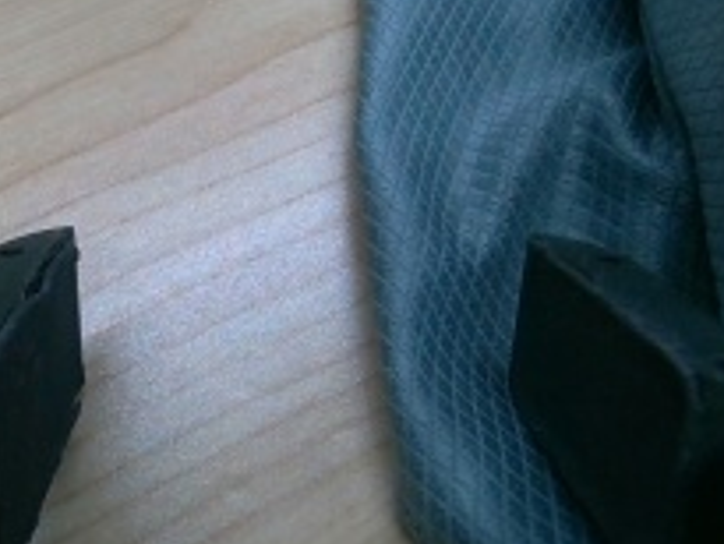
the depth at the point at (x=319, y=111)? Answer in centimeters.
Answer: I'd say 13.2 centimeters.
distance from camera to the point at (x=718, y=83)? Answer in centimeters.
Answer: Roughly 11.5 centimeters.
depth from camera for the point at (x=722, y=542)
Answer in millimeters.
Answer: Approximately 75 millimeters.
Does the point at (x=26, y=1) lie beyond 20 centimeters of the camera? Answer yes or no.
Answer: No.
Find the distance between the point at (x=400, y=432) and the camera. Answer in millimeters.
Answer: 102 millimeters or so.
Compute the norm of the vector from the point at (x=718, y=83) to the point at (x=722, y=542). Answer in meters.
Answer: Around 0.066 meters.
